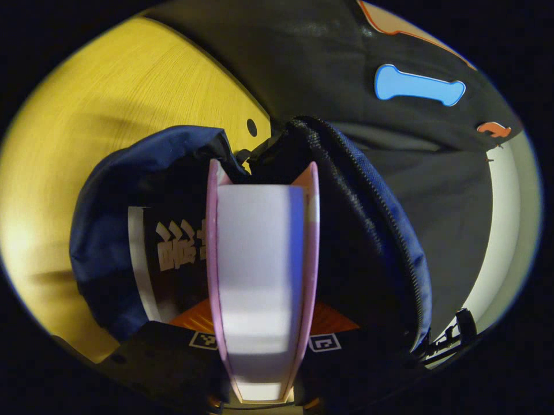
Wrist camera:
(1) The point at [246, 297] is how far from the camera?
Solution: I'd say 5.9 cm.
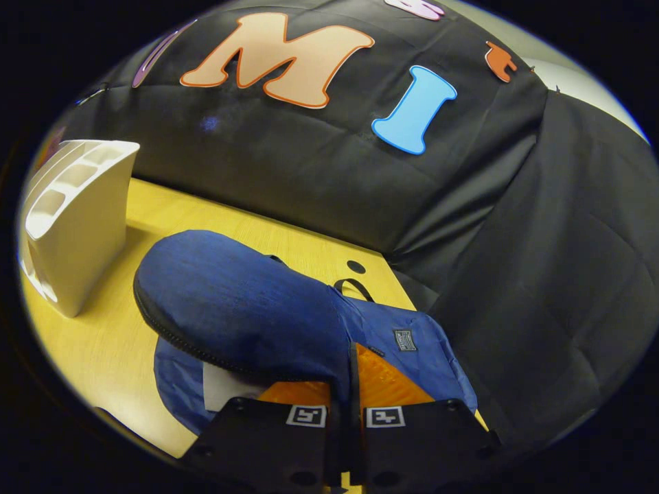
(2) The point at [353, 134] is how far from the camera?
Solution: I'd say 46.6 cm.
